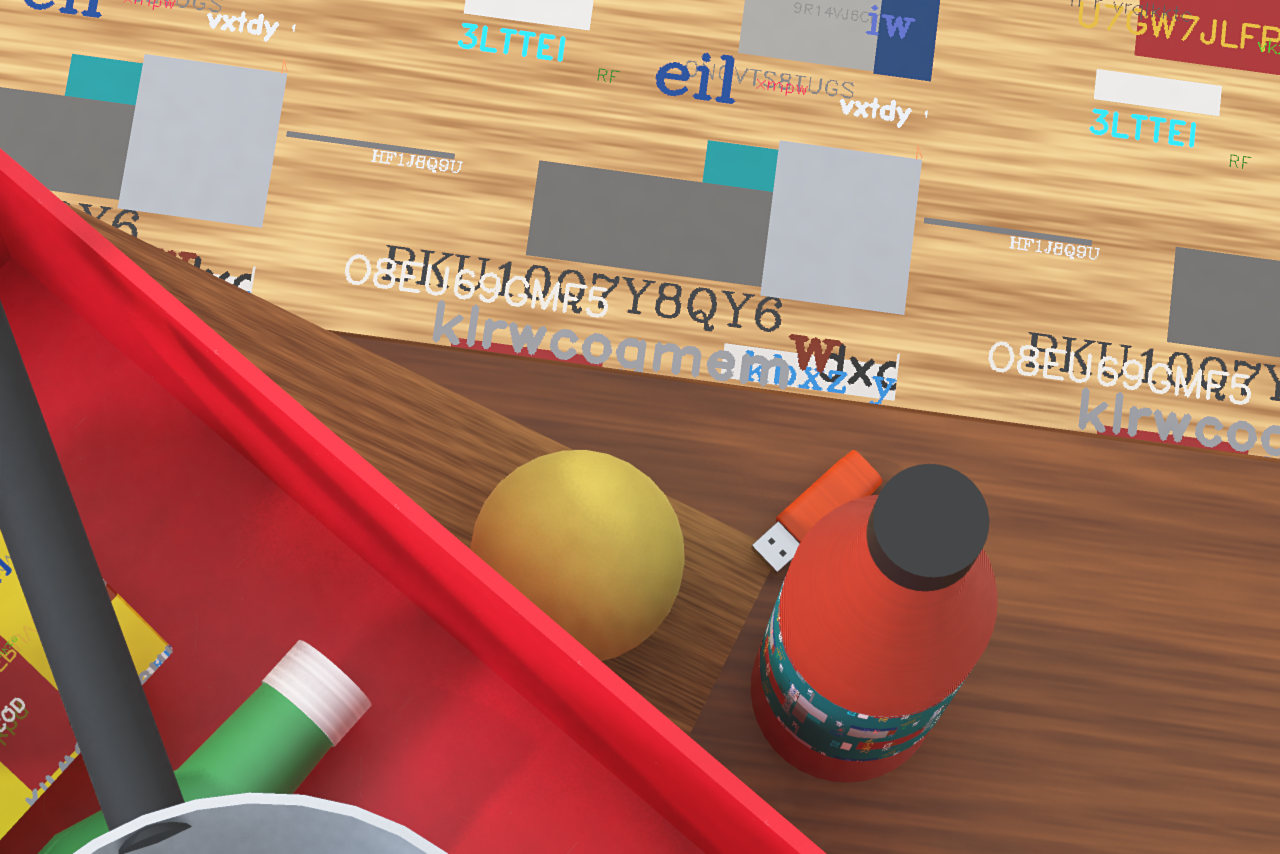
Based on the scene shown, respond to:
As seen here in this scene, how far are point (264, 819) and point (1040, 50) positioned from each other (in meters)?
0.982

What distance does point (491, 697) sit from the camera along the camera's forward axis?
1.144 m

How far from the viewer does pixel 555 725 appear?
3.747 feet

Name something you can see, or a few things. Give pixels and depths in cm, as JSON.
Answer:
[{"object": "plug", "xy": [813, 506], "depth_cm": 115.8}]

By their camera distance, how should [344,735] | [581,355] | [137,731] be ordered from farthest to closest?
[581,355] > [344,735] > [137,731]

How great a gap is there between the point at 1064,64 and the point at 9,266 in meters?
0.828

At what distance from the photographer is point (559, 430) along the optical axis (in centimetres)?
117.0

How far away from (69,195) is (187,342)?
2.577 feet

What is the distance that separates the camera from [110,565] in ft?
3.771

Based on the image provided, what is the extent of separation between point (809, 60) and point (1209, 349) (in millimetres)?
253

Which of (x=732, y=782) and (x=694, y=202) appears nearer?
(x=732, y=782)

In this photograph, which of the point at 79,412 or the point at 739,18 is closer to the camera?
the point at 79,412

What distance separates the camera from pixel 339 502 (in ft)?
3.607

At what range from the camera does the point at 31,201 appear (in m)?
1.065

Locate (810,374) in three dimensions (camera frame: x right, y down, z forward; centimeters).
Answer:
(8.6, -2.6, 182.3)

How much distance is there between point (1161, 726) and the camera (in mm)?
1154

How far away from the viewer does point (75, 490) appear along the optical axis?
3.790 feet

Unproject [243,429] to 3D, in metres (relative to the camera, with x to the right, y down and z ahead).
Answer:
(-0.123, 0.001, 1.119)
